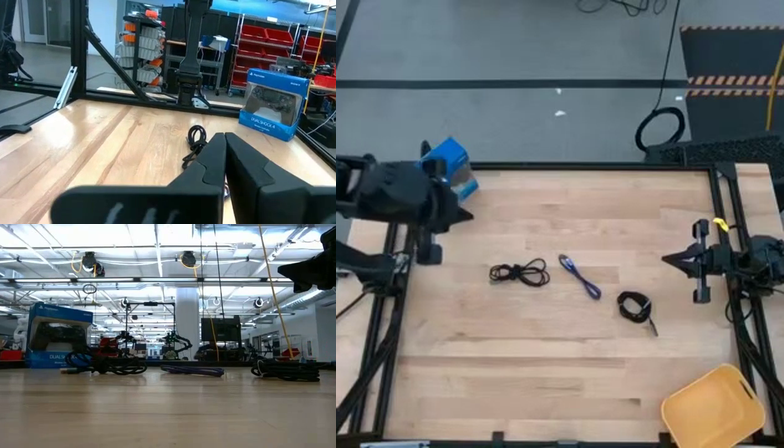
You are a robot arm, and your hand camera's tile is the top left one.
Q: How far away does the blue box near (274, 105) sit from the point where this was shot?
A: 65.1 centimeters
B: 114.5 centimeters
A: A
Q: I'm curious how wide the blue box near (274, 105) is.
A: 16.6 centimeters
B: 33.8 centimeters
A: A
